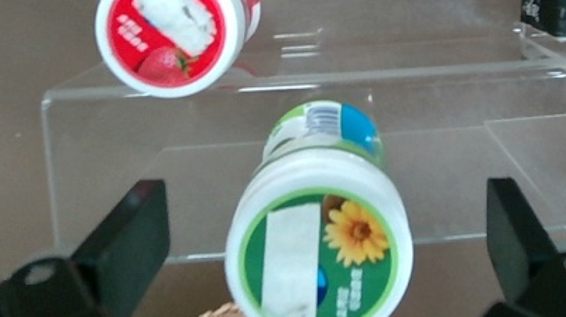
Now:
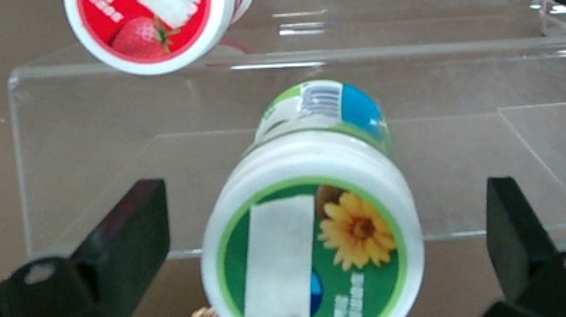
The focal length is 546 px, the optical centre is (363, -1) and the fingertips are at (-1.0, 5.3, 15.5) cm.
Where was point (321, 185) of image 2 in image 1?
[326, 195]
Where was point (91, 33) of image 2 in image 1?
[119, 61]
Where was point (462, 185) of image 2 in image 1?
[448, 193]
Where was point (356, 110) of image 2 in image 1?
[354, 128]
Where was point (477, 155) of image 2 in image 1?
[462, 167]
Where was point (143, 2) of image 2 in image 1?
[165, 33]
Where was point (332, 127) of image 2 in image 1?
[333, 145]
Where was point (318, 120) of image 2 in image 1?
[321, 138]
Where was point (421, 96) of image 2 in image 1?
[411, 114]
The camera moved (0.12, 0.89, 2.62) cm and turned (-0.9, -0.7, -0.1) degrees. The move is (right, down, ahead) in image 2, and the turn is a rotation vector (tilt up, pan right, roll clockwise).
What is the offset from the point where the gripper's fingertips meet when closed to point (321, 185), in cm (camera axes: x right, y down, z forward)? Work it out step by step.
Same point in image 1: (326, 195)
Lens distortion: small, but the shift is too small to rely on once the turn is undone
Depth by eye ≈ 13.1 cm
Right of the camera = (x − centre x) × depth / focal length = (321 − 363) × 13.1 / 546 = -1.0 cm
Down from the camera = (y − centre y) × depth / focal length = (185 − (-1)) × 13.1 / 546 = 4.5 cm
From the fingertips = (right, down, depth) − fingertips = (-1.0, 4.5, 13.1) − (-1.0, 5.3, 15.5) = (0.0, -0.8, -2.4) cm
Between the fingers? maybe
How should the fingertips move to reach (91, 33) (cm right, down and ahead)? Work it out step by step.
Same point in image 1: (119, 61)
Lens distortion: small
Corrected for the turn = (119, 61) rotated by (0.9, 0.7, 0.1) degrees = (127, 52)
Shift in x = 127 − 91 = 36 px
Pixels from centre = 127 − 363 = -236 px
Depth = (focal length × move right − pixels from centre × move ahead) / shift = (546 × 0.12 − (-236) × 2.62) / 36 = (65.52 − (-618.32)) / 36 = 683.84 / 36 = 19.0 cm
Right of the camera = (x − centre x) × depth / focal length = (91 − 363) × 19.0 / 546 = -9.5 cm
Down from the camera = (y − centre y) × depth / focal length = (33 − (-1)) × 19.0 / 546 = 1.2 cm
From the fingertips = (right, down, depth) − fingertips = (-9.5, 1.2, 19.0) − (-1.0, 5.3, 15.5) = (-8.5, -4.1, 3.5) cm
Between the fingers? no
